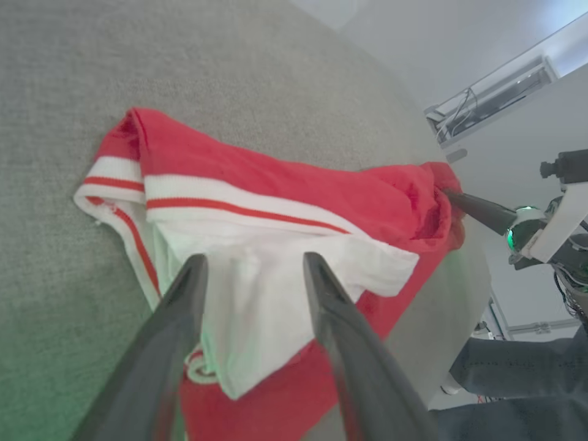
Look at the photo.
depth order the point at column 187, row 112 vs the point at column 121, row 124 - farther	The point at column 187, row 112.
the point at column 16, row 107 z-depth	0.112 metres.
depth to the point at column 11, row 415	0.086 metres.
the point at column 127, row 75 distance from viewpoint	0.153 metres.
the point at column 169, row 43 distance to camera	0.180 metres.
